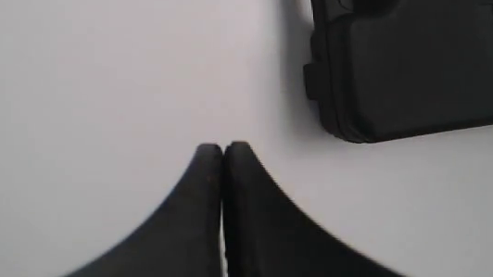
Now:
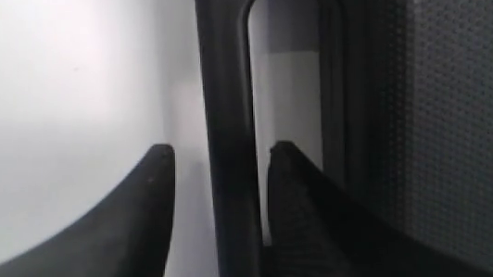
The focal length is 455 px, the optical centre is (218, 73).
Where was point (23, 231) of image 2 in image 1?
[204, 20]
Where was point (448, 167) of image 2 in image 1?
out of view
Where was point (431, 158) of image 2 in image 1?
out of view
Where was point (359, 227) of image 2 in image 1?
on the gripper
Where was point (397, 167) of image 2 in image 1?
out of view
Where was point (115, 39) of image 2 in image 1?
out of view
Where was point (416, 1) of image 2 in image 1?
out of view
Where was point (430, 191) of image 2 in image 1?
out of view
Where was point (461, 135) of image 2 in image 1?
out of view
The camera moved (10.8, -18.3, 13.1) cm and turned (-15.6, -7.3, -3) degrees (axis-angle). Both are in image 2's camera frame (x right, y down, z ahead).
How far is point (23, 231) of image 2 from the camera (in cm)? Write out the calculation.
Match in image 1: (204, 20)
Lens distortion: small
Without the rotation = (204, 20) rotated by (15.6, 7.3, 3) degrees = (270, -113)
Shift in y = -113 - 231 = -344 px
Pixels from centre = -113 - 73 = -186 px
Depth = (focal length × move down - pixels from centre × move ahead) / shift = (455 × (-18.3) - (-186) × 13.1) / (-344) = (-8326.5 - (-2436.6)) / (-344) = -5889.9 / (-344) = 17.1 cm
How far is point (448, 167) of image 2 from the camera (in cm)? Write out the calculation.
Match in image 1: out of view, so can't triangulate
Depth by eye ≈ 11.2 cm
